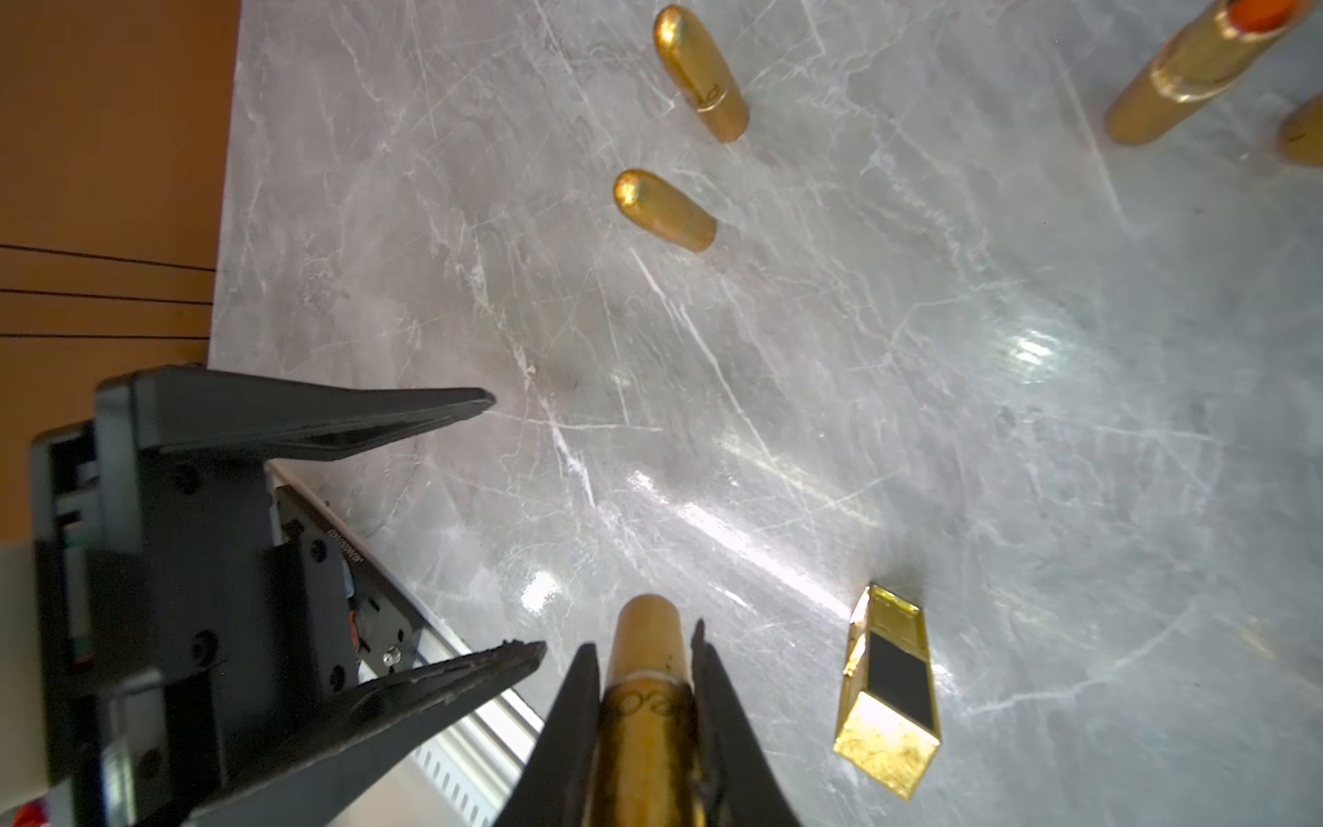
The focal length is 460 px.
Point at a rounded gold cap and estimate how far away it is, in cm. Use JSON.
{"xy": [686, 47], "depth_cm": 15.7}
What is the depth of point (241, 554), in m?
0.135
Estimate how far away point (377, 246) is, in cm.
34.1
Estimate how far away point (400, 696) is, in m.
0.136
